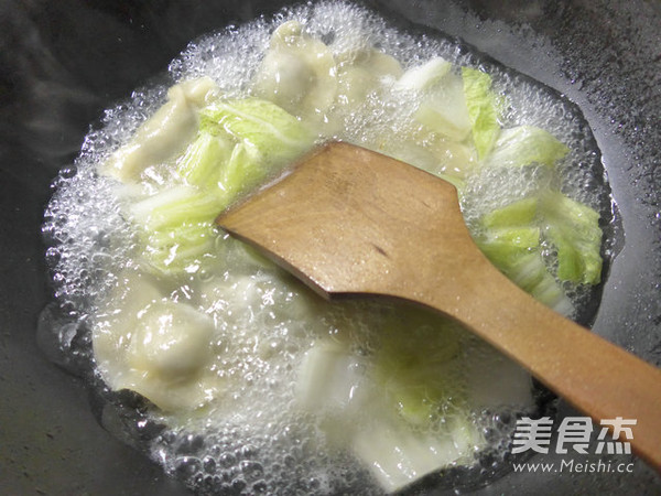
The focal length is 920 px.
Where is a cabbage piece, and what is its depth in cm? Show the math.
Pixel: (216, 178)
Opposite edges: (145, 259), (278, 107)
Size in the image = √((278 - 145)² + (259 - 107)²) = 202 px
Actual size ≈ 10.0 cm
Depth = focal length × actual size / size in the image = 920 × 10.0 / 202 = 45.5 cm
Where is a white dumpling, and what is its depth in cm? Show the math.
Pixel: (156, 346)
Opposite edges: (110, 295), (208, 401)
Size in the image = √((208 - 110)² + (401 - 295)²) = 144 px
Actual size ≈ 6.6 cm
Depth = focal length × actual size / size in the image = 920 × 6.6 / 144 = 42.2 cm
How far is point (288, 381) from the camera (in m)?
0.422
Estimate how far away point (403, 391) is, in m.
0.415
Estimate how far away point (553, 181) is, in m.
0.474
